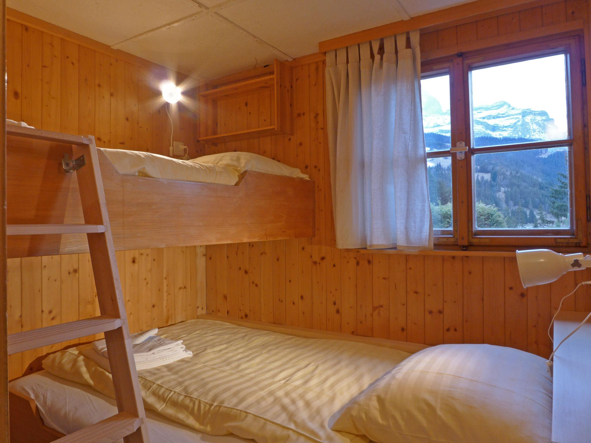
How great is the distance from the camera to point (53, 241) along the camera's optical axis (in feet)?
4.24

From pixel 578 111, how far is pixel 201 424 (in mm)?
2217

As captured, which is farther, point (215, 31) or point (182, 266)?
point (182, 266)

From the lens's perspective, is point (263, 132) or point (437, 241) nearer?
point (437, 241)

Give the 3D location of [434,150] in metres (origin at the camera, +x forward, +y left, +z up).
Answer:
(2.35, -0.82, 0.42)

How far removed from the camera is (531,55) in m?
2.09

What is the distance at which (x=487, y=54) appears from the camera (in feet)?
7.11

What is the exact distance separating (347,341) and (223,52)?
2.02m

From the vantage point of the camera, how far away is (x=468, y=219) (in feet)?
7.25

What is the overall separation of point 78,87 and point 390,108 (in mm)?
1877

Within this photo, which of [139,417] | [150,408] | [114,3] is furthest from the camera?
[114,3]

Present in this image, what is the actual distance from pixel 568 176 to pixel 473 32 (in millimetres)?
921

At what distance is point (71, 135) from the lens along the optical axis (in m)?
1.27

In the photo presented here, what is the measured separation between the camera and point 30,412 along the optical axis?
1.74m

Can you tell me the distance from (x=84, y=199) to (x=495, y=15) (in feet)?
7.14

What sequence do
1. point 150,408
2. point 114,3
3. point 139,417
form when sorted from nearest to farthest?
point 139,417, point 150,408, point 114,3

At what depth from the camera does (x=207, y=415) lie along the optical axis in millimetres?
1488

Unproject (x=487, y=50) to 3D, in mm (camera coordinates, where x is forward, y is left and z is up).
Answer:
(2170, -1047, 935)

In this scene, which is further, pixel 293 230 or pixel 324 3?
pixel 293 230

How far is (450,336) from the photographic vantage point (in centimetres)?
219

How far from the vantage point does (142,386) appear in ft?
5.68

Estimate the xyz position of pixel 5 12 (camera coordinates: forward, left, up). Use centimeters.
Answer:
(61, 44, 32)

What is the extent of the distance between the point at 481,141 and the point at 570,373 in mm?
1470
